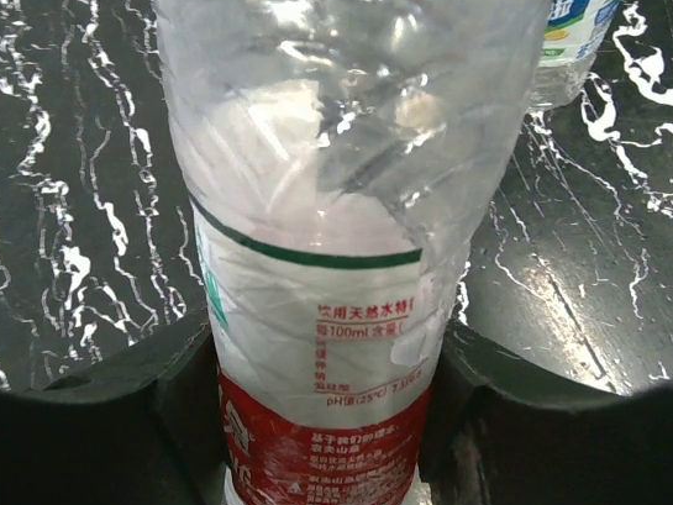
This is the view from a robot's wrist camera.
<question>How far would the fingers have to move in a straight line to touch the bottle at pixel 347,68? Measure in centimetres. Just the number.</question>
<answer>9.3</answer>
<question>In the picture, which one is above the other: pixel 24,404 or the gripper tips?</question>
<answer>the gripper tips</answer>
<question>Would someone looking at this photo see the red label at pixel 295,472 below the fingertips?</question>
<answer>yes</answer>
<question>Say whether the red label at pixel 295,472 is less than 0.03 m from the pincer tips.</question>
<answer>no</answer>
